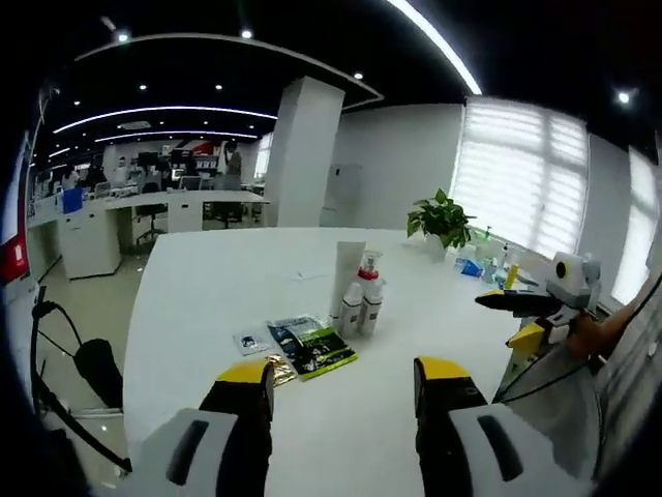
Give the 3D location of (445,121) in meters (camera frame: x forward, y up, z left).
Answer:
(2.143, 1.804, -1.344)

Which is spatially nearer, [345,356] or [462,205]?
[345,356]

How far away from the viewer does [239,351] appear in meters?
0.325

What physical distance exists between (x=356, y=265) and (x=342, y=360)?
6.81 inches

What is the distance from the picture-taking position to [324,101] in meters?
2.336

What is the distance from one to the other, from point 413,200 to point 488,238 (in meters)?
1.553

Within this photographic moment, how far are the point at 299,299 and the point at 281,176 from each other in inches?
94.42

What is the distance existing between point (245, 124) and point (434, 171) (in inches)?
204.26

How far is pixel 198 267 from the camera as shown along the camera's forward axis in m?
0.563

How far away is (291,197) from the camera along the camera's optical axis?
8.766ft

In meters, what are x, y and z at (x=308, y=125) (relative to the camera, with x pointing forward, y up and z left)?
(2.381, 1.740, 0.406)

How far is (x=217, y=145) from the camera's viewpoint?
475.4cm

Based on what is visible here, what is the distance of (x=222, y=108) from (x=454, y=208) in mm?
4754

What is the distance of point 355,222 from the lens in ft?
11.212

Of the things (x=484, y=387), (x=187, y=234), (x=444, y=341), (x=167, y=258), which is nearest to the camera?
(x=484, y=387)

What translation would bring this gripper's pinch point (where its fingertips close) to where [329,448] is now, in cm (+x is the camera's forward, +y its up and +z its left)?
(7.2, -17.9, 1.1)

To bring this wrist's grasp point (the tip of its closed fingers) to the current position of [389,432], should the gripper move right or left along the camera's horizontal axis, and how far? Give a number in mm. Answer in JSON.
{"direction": "right", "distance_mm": 69}

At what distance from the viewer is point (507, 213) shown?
5.973 ft

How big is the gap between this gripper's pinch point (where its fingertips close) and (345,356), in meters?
0.265

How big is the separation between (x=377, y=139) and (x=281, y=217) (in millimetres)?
1878

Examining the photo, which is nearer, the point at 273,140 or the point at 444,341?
the point at 444,341

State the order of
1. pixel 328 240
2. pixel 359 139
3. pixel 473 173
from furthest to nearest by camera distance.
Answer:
1. pixel 359 139
2. pixel 473 173
3. pixel 328 240

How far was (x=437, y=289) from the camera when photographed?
73.2 cm

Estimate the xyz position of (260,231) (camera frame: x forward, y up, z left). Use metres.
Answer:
(1.036, 0.154, 0.402)

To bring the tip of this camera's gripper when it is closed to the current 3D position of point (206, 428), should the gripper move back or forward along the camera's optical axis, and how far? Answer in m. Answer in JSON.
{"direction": "back", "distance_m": 0.077}

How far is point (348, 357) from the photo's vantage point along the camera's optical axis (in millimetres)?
361

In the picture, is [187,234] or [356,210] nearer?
[187,234]
